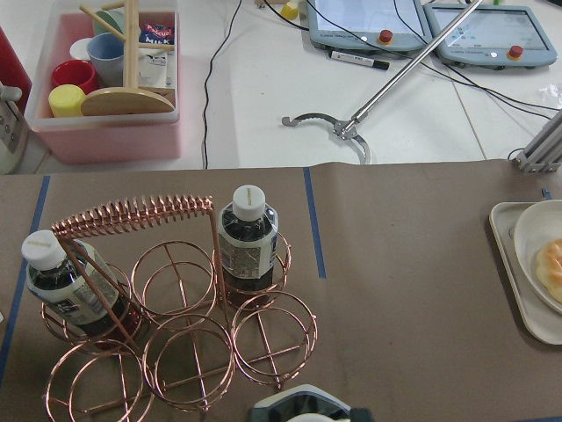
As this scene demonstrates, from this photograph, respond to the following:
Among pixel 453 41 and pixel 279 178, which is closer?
pixel 279 178

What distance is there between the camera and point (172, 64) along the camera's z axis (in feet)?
2.504

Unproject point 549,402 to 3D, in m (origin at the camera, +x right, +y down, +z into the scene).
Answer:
(0.335, 0.236, 0.507)

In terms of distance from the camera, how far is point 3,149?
67.5 centimetres

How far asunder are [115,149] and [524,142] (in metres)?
0.828

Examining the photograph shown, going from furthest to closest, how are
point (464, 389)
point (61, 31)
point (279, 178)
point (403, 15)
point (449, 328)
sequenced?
point (403, 15)
point (61, 31)
point (279, 178)
point (449, 328)
point (464, 389)

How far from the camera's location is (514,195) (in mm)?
664

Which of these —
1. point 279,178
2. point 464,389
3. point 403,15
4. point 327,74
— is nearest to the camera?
point 464,389

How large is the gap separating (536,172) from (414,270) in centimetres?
30.5

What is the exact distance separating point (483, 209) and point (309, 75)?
19.37 inches

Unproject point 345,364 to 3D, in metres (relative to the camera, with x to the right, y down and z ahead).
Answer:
(0.080, 0.189, 0.512)

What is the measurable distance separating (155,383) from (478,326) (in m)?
0.419

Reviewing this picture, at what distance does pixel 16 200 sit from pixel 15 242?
7.0 cm

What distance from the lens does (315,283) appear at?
56.4 cm

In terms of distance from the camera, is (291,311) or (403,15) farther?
(403,15)

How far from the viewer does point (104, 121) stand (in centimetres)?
66.2

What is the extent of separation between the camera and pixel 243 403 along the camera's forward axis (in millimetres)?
481

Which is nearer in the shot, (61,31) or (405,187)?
(405,187)

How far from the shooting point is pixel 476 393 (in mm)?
506

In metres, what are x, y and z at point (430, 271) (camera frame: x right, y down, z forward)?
(0.214, 0.083, 0.586)

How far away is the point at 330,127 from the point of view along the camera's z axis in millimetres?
852

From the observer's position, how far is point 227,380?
0.490 metres

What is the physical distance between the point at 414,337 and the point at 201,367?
0.907 feet
